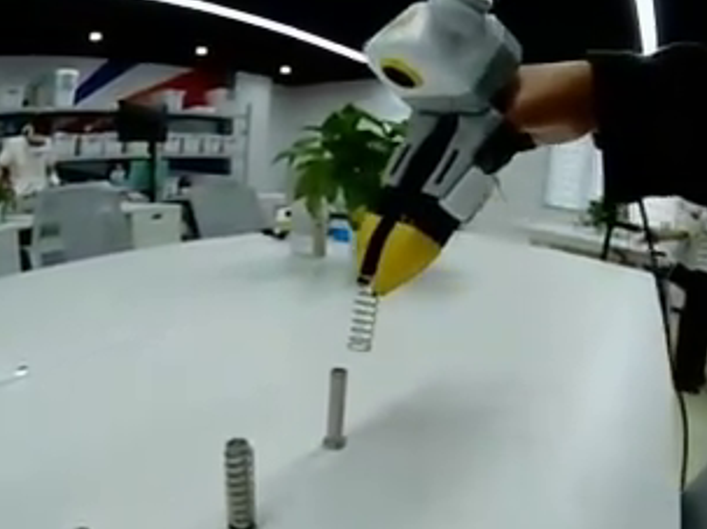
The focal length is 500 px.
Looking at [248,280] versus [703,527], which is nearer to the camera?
[703,527]

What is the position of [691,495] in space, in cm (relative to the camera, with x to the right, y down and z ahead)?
(25.7, 15.6, 27.4)

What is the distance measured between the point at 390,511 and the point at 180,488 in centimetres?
13.3

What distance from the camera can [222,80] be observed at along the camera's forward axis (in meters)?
6.697

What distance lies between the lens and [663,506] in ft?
0.874

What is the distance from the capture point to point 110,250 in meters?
2.417

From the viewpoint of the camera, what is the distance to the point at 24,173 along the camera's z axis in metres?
3.946

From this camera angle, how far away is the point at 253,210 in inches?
78.66

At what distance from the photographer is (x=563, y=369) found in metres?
0.527

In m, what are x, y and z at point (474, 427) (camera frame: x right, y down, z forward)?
(0.100, 0.131, 0.379)

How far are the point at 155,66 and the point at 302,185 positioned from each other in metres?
6.216

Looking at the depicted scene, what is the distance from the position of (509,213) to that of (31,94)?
5747mm

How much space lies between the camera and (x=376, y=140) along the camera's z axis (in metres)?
0.859

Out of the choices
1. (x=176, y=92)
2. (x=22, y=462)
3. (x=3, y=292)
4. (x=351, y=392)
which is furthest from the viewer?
(x=176, y=92)

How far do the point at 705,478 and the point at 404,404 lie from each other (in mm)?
263

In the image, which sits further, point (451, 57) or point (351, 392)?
point (351, 392)

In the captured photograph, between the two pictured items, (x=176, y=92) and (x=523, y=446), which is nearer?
(x=523, y=446)

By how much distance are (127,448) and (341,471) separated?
0.158m

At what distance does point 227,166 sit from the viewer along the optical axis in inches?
262.34

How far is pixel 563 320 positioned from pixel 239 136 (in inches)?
259.16

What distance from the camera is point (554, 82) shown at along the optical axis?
0.944 ft

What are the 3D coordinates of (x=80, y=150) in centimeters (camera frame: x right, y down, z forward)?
(-309.8, -148.5, 500.9)

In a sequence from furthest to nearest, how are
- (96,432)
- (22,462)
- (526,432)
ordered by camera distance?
(526,432), (96,432), (22,462)
